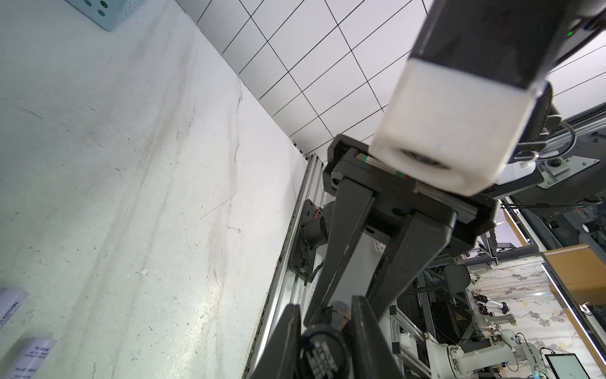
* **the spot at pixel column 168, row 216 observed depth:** 0.30 metres
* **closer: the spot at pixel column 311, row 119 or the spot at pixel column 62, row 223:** The spot at pixel column 62, row 223
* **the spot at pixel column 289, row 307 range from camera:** 0.09 metres
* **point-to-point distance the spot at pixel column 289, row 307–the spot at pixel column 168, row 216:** 0.29 metres
